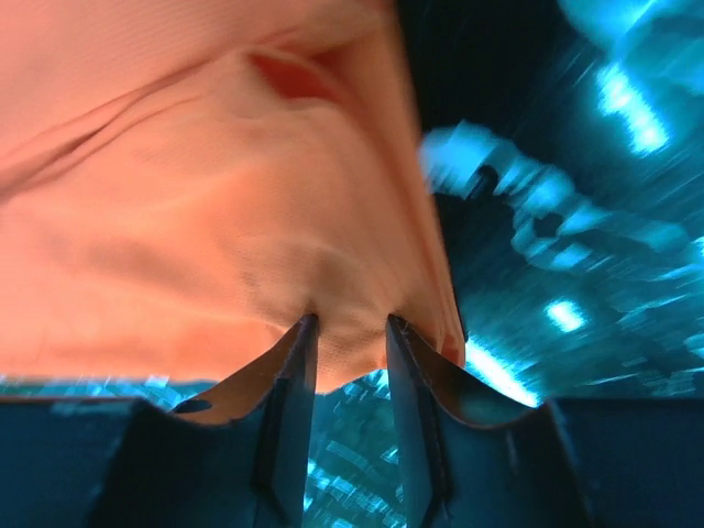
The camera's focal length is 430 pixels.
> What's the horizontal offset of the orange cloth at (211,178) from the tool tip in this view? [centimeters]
left by 3.8 cm
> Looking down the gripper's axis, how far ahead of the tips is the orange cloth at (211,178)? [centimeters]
1.3 cm
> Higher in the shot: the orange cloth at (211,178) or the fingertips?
the orange cloth at (211,178)
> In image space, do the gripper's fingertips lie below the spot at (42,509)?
no
